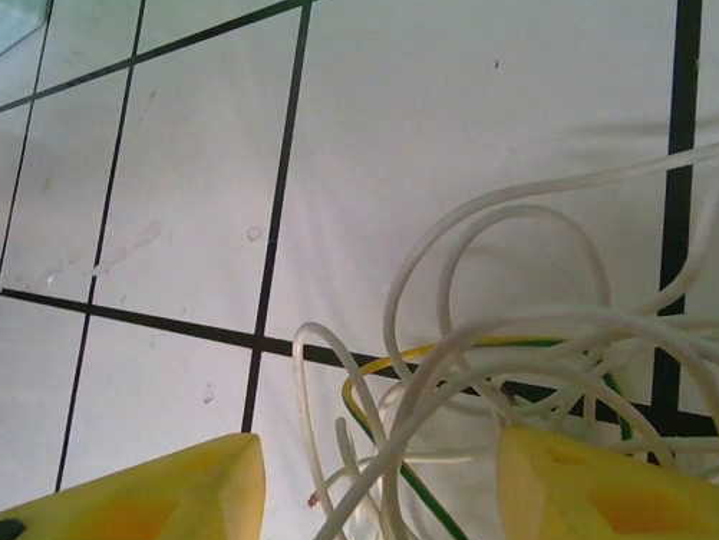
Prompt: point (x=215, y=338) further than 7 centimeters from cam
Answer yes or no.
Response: Yes

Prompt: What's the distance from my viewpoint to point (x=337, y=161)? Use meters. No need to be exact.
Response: Maybe 0.15 meters.

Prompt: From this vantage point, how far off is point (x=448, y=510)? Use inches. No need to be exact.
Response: About 4 inches from the camera.

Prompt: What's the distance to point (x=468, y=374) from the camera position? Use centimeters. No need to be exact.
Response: About 10 centimeters.

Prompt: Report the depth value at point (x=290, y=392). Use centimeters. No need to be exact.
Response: Close to 14 centimeters.

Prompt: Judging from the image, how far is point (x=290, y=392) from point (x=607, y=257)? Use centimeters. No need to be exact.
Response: 8 centimeters

